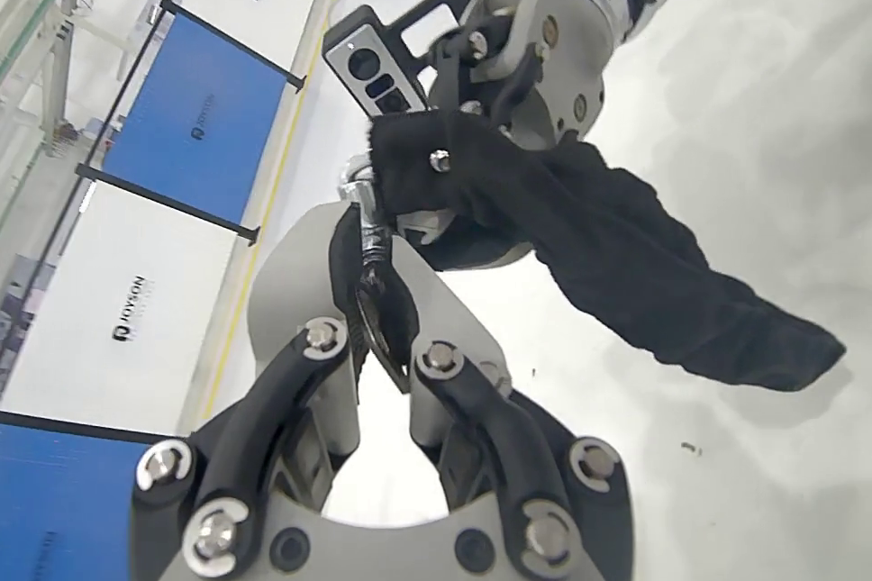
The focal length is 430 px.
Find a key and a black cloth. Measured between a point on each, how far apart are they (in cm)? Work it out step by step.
Key: pixel (371, 304), depth ~ 11.6 cm
Black cloth: pixel (612, 267), depth ~ 12.6 cm
Offset across the image ~ 7.1 cm
Depth offset = 12.6 - 11.6 = 1.0 cm
Straight-line distance = sqrt(offset across the image**2 + depth offset**2) = sqrt(7.1**2 + 1.0**2) = 7.2 cm
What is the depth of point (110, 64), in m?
4.894
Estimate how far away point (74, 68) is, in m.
4.798
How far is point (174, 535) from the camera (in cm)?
6.2
